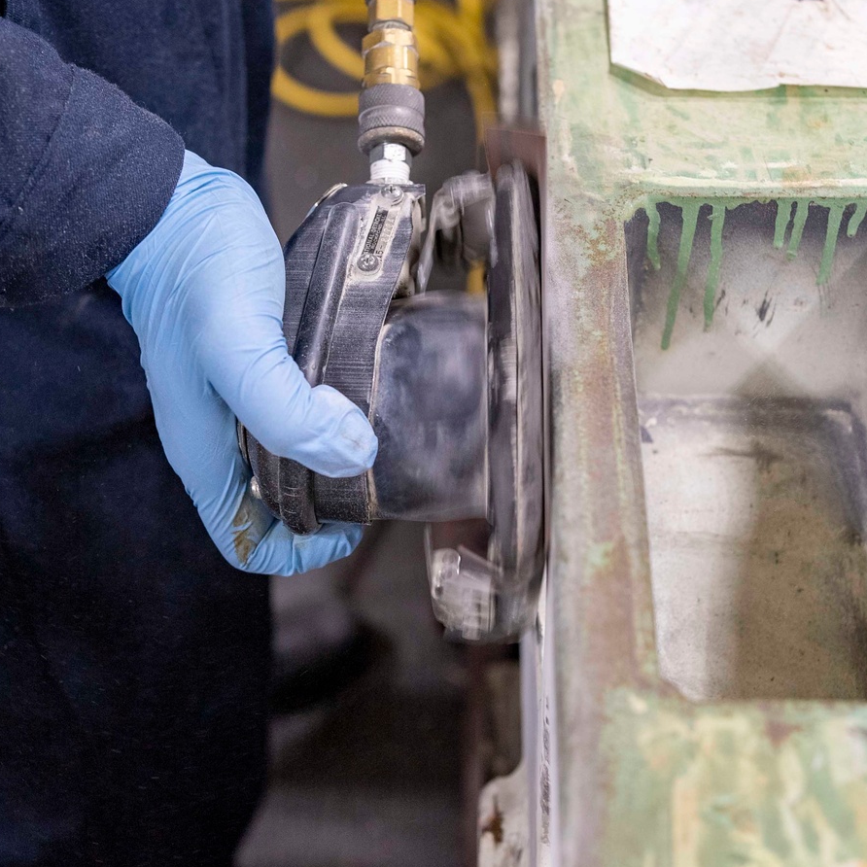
Say whether the blue nitrile glove at (232,369) sits closer to the lens than the coiled yellow hose at (346,4) does.
=> yes
The point at (79,822) to the blue nitrile glove at (232,369), how far? Give it in centimeters. Roughly is fine. Reply in plain English.
=> About 26 cm.
100 cm — is the point at (60,853) closer than that to the camera?
=> yes
